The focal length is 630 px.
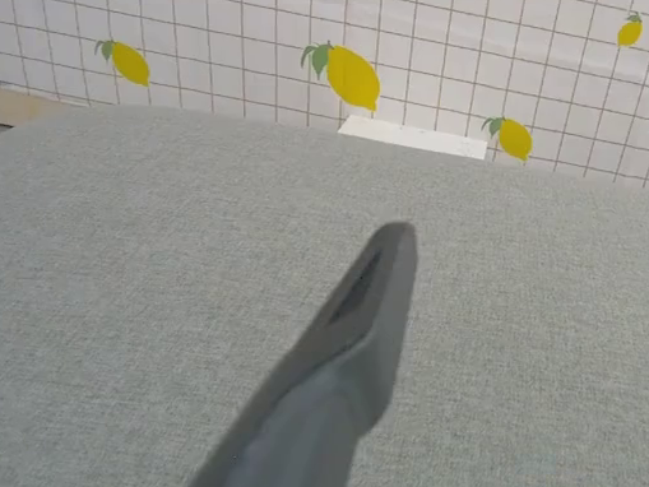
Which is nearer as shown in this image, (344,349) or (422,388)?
(344,349)

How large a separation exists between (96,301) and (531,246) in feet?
0.687

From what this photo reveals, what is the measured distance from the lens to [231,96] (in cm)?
101.8

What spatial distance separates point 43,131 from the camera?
1.530 feet

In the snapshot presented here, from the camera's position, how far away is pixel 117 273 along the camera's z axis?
1.055ft

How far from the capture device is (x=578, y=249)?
33.4cm

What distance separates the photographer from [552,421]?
236 millimetres

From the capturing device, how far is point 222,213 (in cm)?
36.1

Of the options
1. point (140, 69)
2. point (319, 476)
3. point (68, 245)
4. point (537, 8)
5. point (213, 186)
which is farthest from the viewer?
point (140, 69)

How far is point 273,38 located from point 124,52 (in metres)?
0.235

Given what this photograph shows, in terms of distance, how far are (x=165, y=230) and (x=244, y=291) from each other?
6.8cm

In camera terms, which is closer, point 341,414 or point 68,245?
point 341,414

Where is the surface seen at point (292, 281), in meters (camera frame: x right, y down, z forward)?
(-0.014, 0.017, 0.311)

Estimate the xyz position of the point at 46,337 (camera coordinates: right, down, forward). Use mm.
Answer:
(-106, 36, 289)

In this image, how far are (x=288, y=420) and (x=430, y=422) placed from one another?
0.574 feet

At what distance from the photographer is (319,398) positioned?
81mm

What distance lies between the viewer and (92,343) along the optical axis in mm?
284

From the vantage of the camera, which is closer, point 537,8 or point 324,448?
point 324,448

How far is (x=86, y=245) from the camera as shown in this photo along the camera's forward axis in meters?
0.343

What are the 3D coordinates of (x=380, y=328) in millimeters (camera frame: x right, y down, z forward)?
(8, 12, 91)

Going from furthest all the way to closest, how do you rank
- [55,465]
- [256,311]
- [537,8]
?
[537,8]
[256,311]
[55,465]

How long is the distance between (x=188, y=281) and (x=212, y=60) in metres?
0.748

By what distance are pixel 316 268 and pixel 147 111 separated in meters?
0.246
